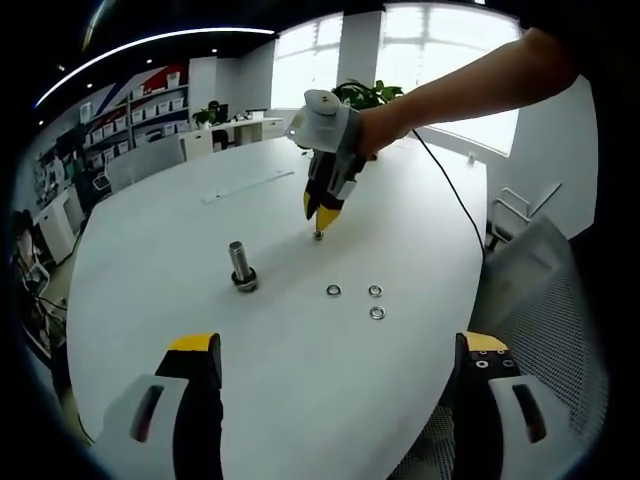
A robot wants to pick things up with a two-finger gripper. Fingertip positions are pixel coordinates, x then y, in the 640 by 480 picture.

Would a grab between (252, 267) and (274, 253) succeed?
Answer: No

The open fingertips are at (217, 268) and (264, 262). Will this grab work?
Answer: Yes

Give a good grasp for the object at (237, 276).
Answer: [[225, 269], [256, 261]]

